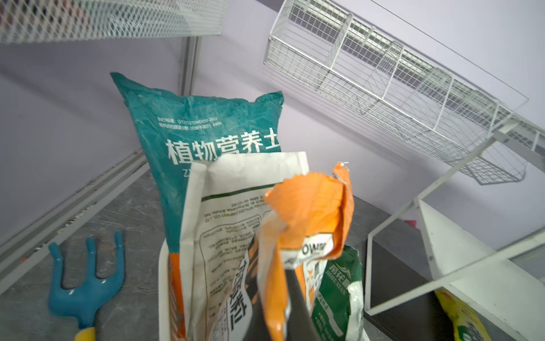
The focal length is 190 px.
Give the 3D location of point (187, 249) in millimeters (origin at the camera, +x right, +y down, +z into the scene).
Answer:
(-74, 64, 161)

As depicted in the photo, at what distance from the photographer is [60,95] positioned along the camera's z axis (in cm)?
27.8

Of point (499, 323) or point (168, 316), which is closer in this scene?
point (168, 316)

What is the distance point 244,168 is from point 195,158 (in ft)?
0.228

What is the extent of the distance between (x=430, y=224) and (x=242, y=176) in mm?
378

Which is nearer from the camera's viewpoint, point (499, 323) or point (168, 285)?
point (168, 285)

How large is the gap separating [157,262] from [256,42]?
0.505m

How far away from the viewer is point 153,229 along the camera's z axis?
13.05 inches

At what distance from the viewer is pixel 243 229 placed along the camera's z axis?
0.202 meters

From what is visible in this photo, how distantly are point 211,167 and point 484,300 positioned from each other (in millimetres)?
418

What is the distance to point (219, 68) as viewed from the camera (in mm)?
542

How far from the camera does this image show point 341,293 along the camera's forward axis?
9.17 inches

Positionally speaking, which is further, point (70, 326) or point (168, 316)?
point (70, 326)

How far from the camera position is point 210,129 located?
25.6 centimetres

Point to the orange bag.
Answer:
(309, 207)

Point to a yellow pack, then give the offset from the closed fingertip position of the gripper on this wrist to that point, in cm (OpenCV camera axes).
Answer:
(460, 319), offset (39.7, 25.3, 31.3)

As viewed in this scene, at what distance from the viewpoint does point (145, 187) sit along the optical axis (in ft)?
1.244

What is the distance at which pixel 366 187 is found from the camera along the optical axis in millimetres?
647

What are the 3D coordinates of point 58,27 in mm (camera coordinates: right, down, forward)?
(-124, -75, 109)
